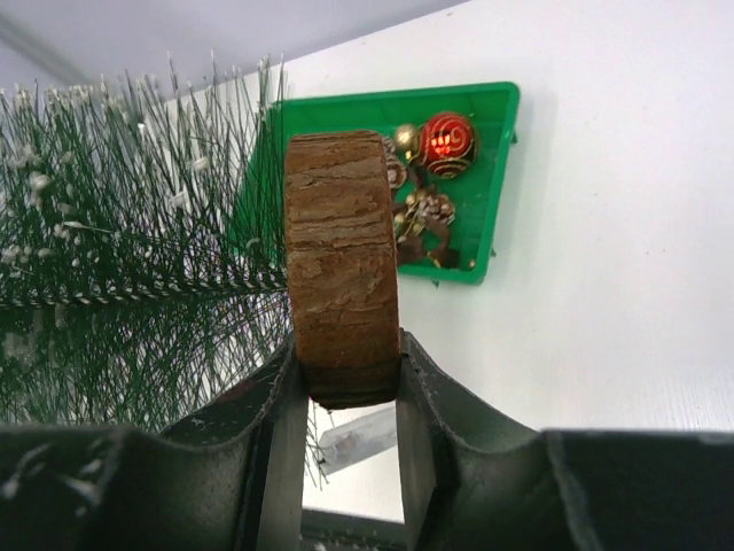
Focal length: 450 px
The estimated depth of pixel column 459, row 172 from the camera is 545 mm.
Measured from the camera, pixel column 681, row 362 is 414 mm away.
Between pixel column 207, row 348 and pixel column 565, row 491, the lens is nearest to pixel column 565, row 491.
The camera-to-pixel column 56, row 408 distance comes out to 157 mm.
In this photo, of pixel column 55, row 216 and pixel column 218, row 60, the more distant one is pixel column 218, row 60.
